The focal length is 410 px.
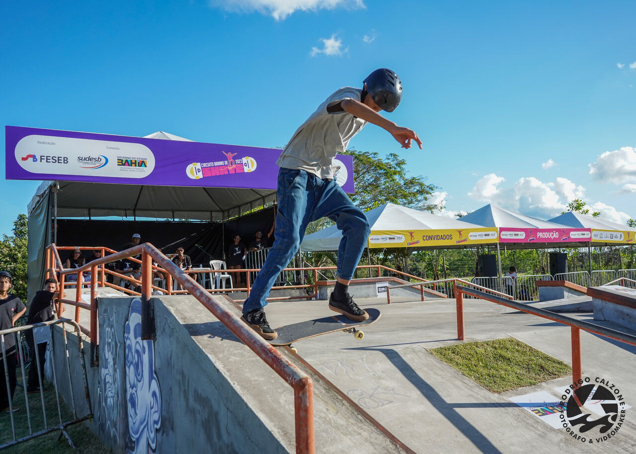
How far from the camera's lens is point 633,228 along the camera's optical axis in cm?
1941

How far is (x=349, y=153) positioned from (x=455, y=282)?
2195 cm

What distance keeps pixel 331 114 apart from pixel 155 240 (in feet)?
47.6

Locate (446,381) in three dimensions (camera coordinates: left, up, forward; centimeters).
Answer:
(-110, -132, 354)

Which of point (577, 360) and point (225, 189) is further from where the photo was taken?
point (225, 189)

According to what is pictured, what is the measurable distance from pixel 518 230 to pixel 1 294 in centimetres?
1553

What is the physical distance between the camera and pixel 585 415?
3.15 metres

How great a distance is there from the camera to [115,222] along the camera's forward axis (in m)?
15.2

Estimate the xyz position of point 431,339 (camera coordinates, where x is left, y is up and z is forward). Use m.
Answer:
(-1.25, -1.23, 4.53)

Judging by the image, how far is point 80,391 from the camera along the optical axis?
16.2ft

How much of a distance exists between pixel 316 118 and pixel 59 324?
208 inches

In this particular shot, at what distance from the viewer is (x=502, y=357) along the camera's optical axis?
4.12 m

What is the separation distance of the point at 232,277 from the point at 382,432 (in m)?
11.0

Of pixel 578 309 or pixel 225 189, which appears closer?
pixel 578 309

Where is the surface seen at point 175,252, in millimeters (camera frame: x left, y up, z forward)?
(5437, -955, 15719)

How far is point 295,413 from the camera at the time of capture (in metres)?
1.49

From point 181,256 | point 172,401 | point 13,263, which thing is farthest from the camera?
point 13,263

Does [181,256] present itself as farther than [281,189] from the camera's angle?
Yes

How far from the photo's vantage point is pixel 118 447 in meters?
3.67

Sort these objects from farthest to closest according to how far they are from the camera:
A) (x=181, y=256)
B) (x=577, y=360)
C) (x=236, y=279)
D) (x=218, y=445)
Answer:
(x=236, y=279) > (x=181, y=256) > (x=577, y=360) > (x=218, y=445)

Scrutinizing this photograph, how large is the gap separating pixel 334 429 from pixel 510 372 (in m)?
2.50

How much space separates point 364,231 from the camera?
2922 millimetres

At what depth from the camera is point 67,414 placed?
5.38 meters
